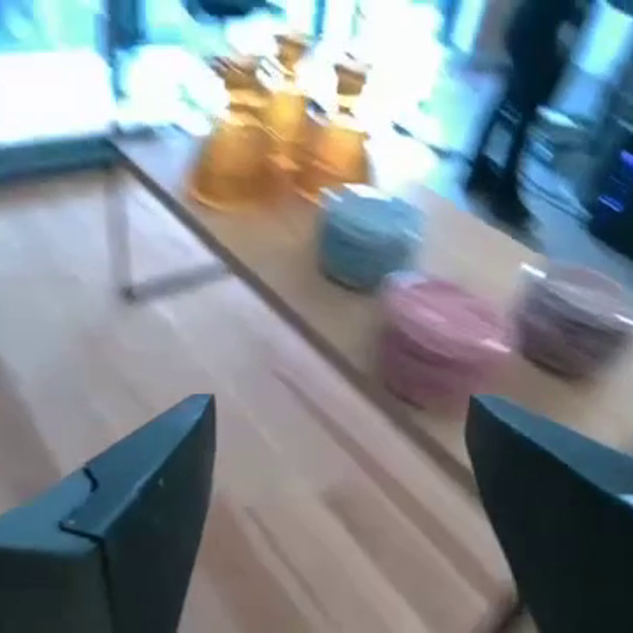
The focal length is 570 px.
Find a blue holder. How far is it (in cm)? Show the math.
Position in the image: (370, 229)
Edge pixels: (318, 231), (418, 245)
Size in the image = √((418 − 318)² + (245 − 231)²) = 101 px
Actual size ≈ 5.6 cm
Depth = focal length × actual size / size in the image = 570 × 5.6 / 101 = 31.6 cm
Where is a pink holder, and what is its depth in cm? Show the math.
Position in the image: (445, 333)
Edge pixels: (380, 338), (509, 347)
Size in the image = √((509 − 380)² + (347 − 338)²) = 129 px
Actual size ≈ 5.5 cm
Depth = focal length × actual size / size in the image = 570 × 5.5 / 129 = 24.3 cm
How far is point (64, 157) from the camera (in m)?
0.707
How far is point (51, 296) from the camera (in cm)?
51.6
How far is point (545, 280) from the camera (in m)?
0.297
